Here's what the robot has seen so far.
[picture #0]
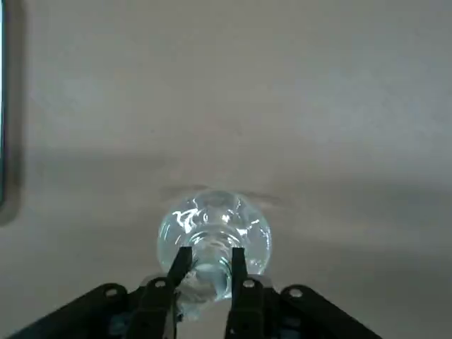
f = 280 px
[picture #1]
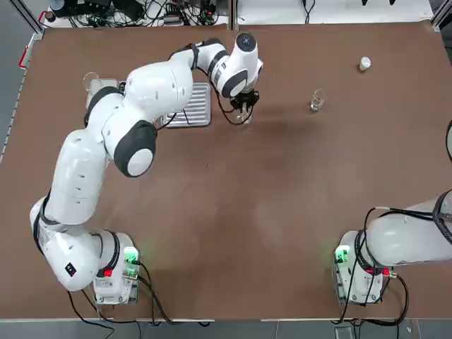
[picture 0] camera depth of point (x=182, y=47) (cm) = 21.4
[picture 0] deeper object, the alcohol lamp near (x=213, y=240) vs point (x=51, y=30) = point (x=51, y=30)
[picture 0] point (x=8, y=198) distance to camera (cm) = 22.3
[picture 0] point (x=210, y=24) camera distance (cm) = 21.3
